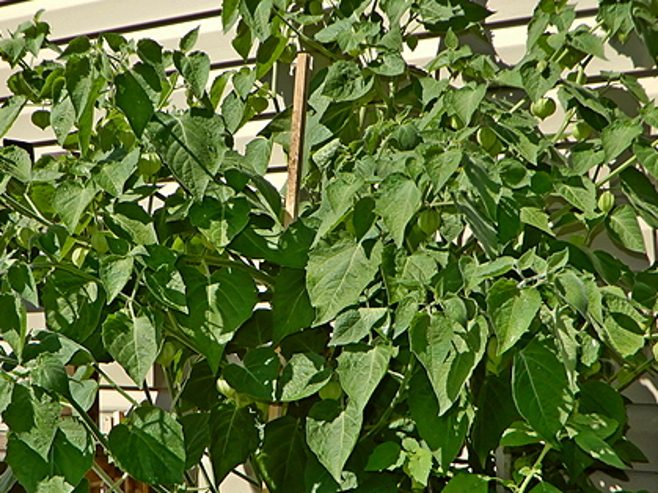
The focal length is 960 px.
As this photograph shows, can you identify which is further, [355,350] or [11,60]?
[11,60]

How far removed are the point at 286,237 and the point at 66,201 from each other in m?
0.37

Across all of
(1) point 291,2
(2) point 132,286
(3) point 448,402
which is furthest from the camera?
(1) point 291,2

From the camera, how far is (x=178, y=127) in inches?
61.2

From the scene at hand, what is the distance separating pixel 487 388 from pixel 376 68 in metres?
0.67

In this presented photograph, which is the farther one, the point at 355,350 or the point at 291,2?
the point at 291,2

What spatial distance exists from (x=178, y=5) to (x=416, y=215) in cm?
139

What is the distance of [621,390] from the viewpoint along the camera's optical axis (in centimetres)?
190

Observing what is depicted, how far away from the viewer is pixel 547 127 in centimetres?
214

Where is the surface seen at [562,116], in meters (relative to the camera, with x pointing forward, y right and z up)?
(2.12, 0.50, 0.28)

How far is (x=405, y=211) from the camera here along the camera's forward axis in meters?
1.36

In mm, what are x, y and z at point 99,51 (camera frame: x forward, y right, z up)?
(1578, -381, 324)

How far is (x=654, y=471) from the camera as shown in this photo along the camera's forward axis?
2.00 meters

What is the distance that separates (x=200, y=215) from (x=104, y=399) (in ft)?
4.12

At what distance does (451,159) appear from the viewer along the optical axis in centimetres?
142

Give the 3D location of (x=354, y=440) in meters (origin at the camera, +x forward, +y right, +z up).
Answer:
(1.48, 0.04, -0.30)

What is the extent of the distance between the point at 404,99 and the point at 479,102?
14.0 inches

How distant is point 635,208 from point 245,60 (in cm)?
98

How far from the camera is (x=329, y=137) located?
1903 mm

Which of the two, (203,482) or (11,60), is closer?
(11,60)

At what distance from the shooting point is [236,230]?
158 cm

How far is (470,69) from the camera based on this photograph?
73.7 inches

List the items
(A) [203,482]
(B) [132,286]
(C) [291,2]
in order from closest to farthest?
(B) [132,286] → (C) [291,2] → (A) [203,482]
